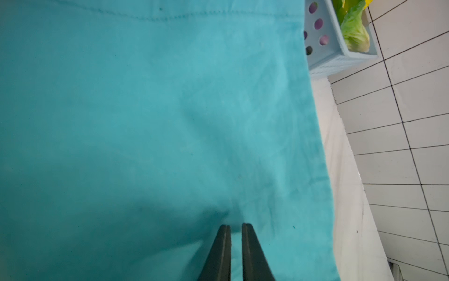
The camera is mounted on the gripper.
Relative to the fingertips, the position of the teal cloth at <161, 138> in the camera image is higher.
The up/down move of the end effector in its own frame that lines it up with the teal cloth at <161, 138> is 0.053 meters up.
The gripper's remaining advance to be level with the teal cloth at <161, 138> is 0.008 meters.
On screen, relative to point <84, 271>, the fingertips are higher.
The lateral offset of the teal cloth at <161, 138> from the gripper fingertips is 0.034 meters left.
